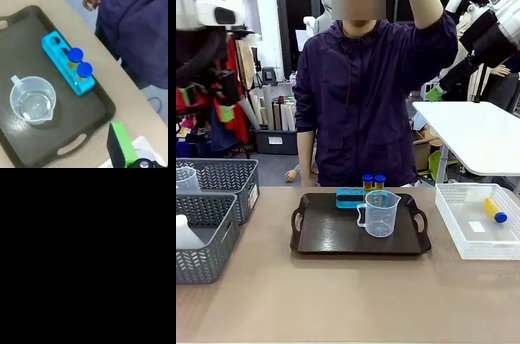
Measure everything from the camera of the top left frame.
[INFO] Euclidean the blue rack at [56, 43]–the spot at [162, 136] (millimeters): 382
[INFO] farthest of the spot at [44, 82] and the spot at [66, 111]: spot at [66, 111]
[INFO] range to the blue rack at [56, 43] (millimeters): 589
[INFO] greater camera distance (the spot at [139, 97], the spot at [4, 149]): spot at [139, 97]
[INFO] direct distance the spot at [44, 82]–the spot at [142, 120] (millimeters): 291
